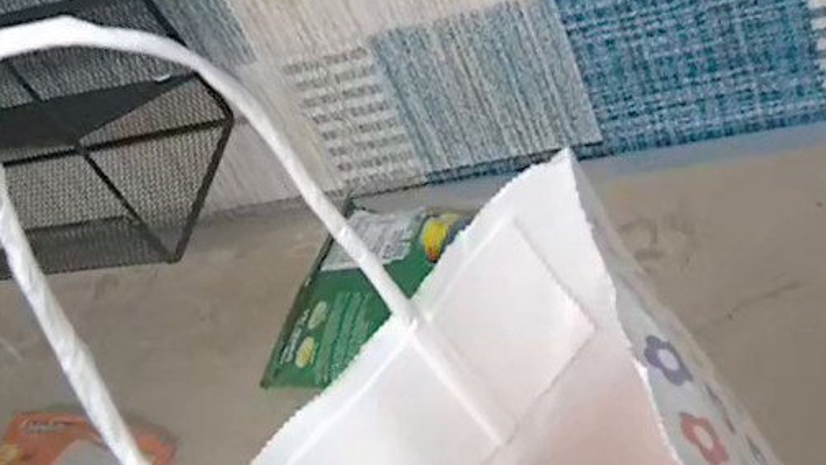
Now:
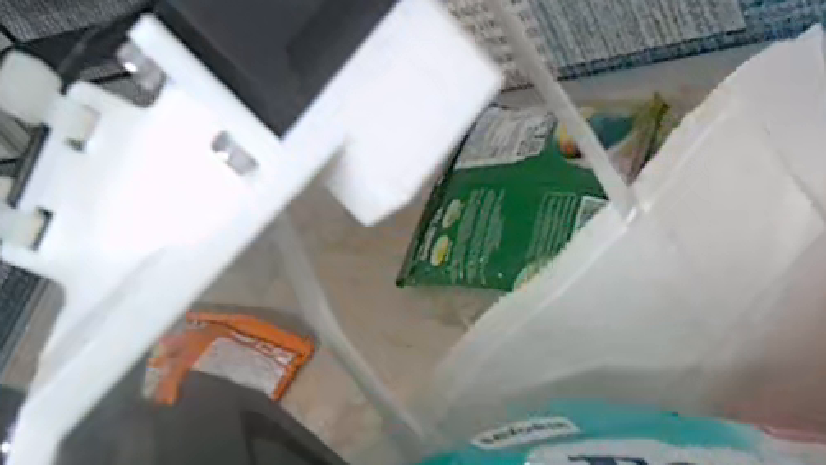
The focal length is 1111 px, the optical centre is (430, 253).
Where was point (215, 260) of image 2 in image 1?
moved
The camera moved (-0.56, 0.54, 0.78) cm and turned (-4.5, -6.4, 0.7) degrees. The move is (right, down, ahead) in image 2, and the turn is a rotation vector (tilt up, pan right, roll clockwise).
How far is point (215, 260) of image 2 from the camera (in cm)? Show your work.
Match in image 1: it moved, so can't triangulate
Depth by eye ≈ 16.1 cm
